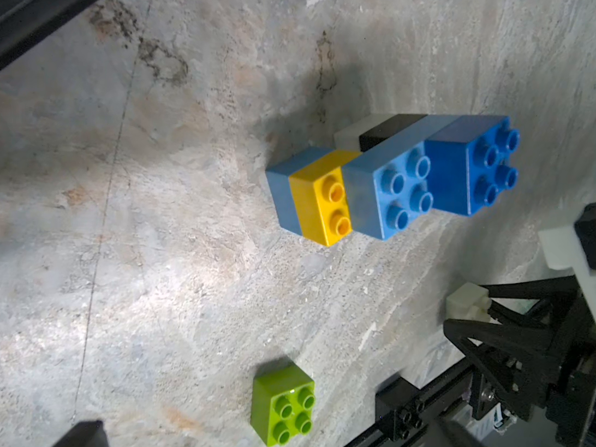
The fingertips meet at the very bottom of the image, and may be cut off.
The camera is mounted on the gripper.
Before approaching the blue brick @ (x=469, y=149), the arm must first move 0.083 m to the right and 0.048 m up.
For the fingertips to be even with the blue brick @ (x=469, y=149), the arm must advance 0.084 m.
